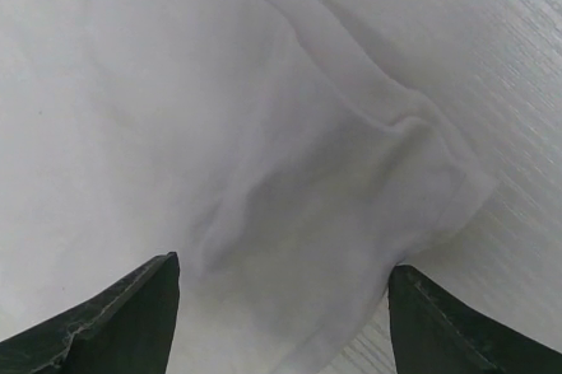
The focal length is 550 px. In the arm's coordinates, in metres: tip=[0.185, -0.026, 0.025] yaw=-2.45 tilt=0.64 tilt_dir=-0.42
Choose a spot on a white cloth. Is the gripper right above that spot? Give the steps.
White cloth: at (65, 96)
Spot straight below the gripper: (298, 253)
Offset right in the picture ≈ -0.074 m
Offset up in the picture ≈ 0.043 m
Picture right, in the arm's axes = (cos(yaw), sin(yaw)) = (cos(-2.45), sin(-2.45)) = (-0.770, -0.638)
Picture up, in the arm's axes = (-sin(yaw), cos(yaw)) = (0.638, -0.770)
Move = offset right * picture right + offset up * picture up = -0.074 * (-0.770, -0.638) + 0.043 * (0.638, -0.770) = (0.084, 0.014) m
Goal = tip + move = (0.185, -0.026) + (0.084, 0.014) = (0.269, -0.012) m
Length of the move = sqrt(0.084^2 + 0.014^2) = 0.085 m
Lined up (within 0.02 m)? 0.085 >= 0.02, so no
